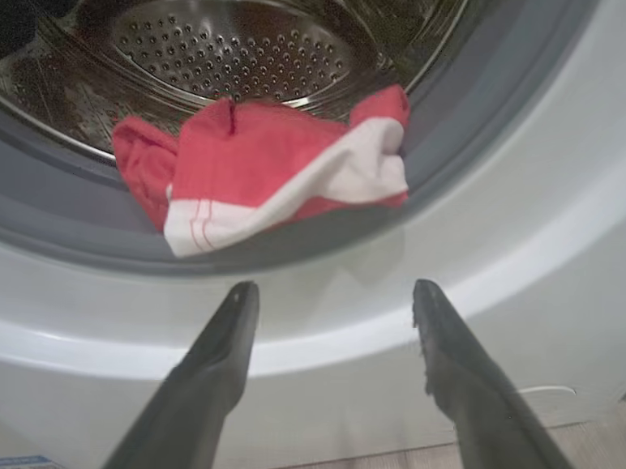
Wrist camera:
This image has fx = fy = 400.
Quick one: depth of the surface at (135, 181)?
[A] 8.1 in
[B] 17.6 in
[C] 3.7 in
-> [A]
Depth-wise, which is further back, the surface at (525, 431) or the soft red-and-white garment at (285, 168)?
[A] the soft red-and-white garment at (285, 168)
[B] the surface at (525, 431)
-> [A]
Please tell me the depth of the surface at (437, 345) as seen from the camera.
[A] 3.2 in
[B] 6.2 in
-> [A]
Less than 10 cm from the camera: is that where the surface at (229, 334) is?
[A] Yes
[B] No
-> [A]
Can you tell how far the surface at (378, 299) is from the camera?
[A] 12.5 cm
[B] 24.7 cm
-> [B]
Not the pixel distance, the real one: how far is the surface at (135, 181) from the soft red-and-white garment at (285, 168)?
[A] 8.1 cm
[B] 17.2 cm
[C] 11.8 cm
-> [A]
